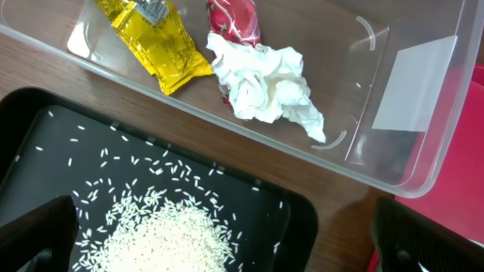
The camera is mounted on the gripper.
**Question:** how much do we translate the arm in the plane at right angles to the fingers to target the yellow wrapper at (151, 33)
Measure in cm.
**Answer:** Left: 6.0 centimeters; up: 1.6 centimeters.

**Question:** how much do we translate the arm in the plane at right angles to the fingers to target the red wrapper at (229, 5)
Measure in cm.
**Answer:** Right: 0.3 centimeters; up: 3.4 centimeters.

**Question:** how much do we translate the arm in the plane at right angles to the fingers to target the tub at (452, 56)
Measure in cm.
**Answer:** Right: 17.0 centimeters; up: 0.5 centimeters.

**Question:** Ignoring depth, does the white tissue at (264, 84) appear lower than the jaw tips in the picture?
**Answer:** No.

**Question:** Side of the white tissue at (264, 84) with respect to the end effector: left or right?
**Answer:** Right.

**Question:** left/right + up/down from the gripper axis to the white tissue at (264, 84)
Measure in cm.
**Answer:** Right: 3.1 centimeters; down: 2.1 centimeters.

